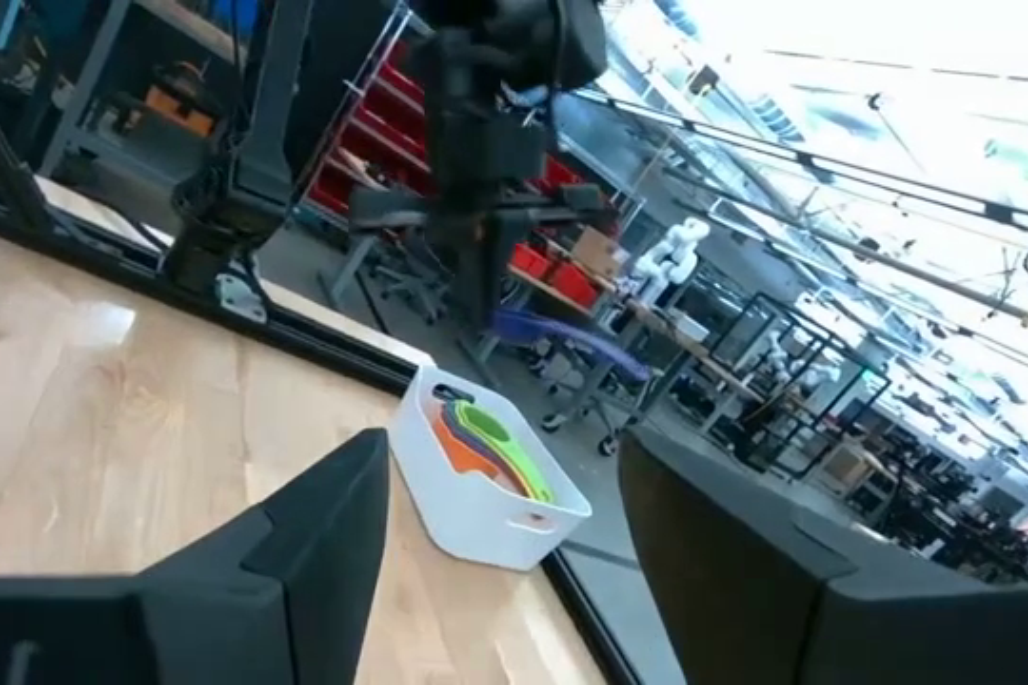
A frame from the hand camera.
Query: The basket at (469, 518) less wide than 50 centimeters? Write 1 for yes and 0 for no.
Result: 1
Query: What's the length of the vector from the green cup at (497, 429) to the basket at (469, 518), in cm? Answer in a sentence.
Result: The real-world distance between the green cup at (497, 429) and the basket at (469, 518) is approximately 12.6 centimeters.
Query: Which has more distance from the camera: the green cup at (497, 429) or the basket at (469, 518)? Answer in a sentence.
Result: Depth comparison of the basket at (469, 518) and the green cup at (497, 429): the farther is the green cup.
